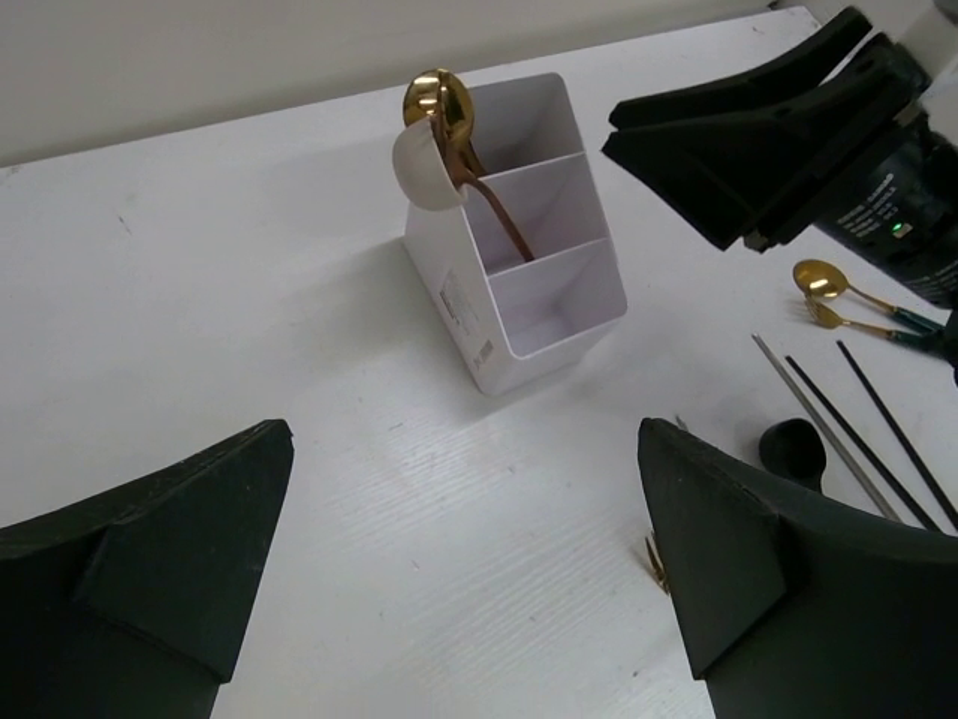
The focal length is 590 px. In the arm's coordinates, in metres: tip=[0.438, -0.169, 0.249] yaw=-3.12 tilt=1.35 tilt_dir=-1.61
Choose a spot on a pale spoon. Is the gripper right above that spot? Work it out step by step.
Pale spoon: pixel (416, 164)
Spot straight below the gripper: (381, 560)
Error right in the picture ≈ -0.007 m, after correcting for the viewing angle (in raw pixels, the point is right of the landing spot)
Error up in the picture ≈ 0.170 m
Picture right, in the arm's axes = (cos(yaw), sin(yaw)) = (cos(-3.12), sin(-3.12)) = (-1.000, -0.022)
Picture up, in the arm's axes = (-sin(yaw), cos(yaw)) = (0.022, -1.000)
Move = error right × picture right + error up × picture up = -0.007 × (-1.000, -0.022) + 0.170 × (0.022, -1.000) = (0.011, -0.170) m
New position = tip + move = (0.438, -0.169) + (0.011, -0.170) = (0.449, -0.339) m
Length of the move = √(0.011² + (-0.170)²) = 0.170 m
Lined up (within 0.02 m)? 0.170 ≥ 0.02, so no
